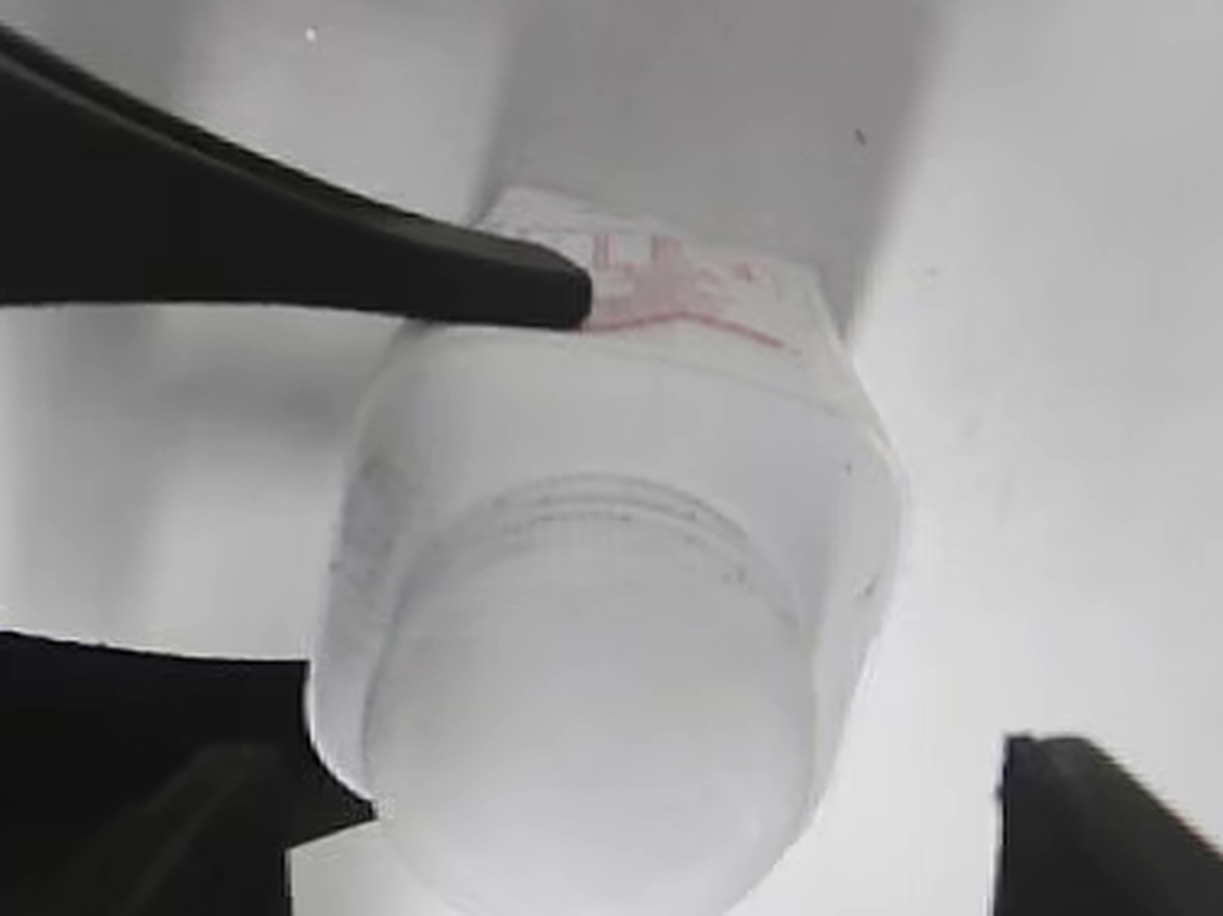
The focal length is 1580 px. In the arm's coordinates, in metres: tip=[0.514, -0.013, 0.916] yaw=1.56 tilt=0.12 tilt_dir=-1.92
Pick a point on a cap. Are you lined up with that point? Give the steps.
Cap: at (583, 749)
Where the gripper would land: (658, 781)
Gap right in the image ≈ -0.006 m
Gap up in the image ≈ 0.003 m
Image right, in the arm's axes = (cos(yaw), sin(yaw)) = (cos(1.56), sin(1.56)) = (0.011, 1.000)
Image up, in the arm's axes = (-sin(yaw), cos(yaw)) = (-1.000, 0.011)
Move = gap right × image right + gap up × image up = -0.006 × (0.011, 1.000) + 0.003 × (-1.000, 0.011) = (-0.003, -0.006) m
New position = tip + move = (0.514, -0.013) + (-0.003, -0.006) = (0.511, -0.019) m
Length of the move = √((-0.003)² + (-0.006)²) = 0.007 m
Lined up (within 0.02 m)? 0.007 < 0.02, so yes
